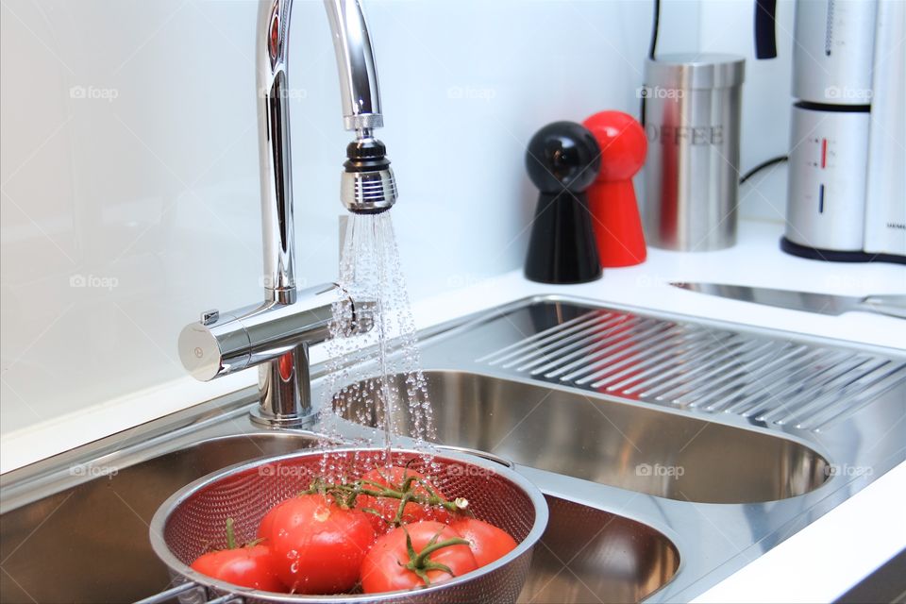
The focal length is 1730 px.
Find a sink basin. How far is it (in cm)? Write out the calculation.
Pixel: (612, 439)
Edges: (336, 401), (823, 480)
Size in the image = sqrt((823 - 336)**2 + (480 - 401)**2) = 493 px
Actual size ~ 36.5 cm
Depth = focal length * actual size / size in the image = 1730 * 36.5 / 493 = 128.1 cm
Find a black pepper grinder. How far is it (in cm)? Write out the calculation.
Pixel: (562, 205)
Edges: (562, 282), (563, 122)
Size in the image = sqrt((563 - 562)**2 + (282 - 122)**2) = 160 px
Actual size ~ 13.6 cm
Depth = focal length * actual size / size in the image = 1730 * 13.6 / 160 = 147.1 cm
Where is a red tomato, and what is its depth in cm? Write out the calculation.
Pixel: (317, 544)
Edges: (261, 521), (360, 562)
Size in the image = sqrt((360 - 261)**2 + (562 - 521)**2) = 107 px
Actual size ~ 6.1 cm
Depth = focal length * actual size / size in the image = 1730 * 6.1 / 107 = 98.6 cm
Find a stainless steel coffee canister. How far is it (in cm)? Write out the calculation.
Pixel: (692, 150)
Edges: (688, 250), (694, 54)
Size in the image = sqrt((694 - 688)**2 + (250 - 54)**2) = 196 px
Actual size ~ 17.9 cm
Depth = focal length * actual size / size in the image = 1730 * 17.9 / 196 = 158.0 cm
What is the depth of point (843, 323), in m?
1.381
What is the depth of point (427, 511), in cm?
102.0
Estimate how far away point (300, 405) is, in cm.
121.5
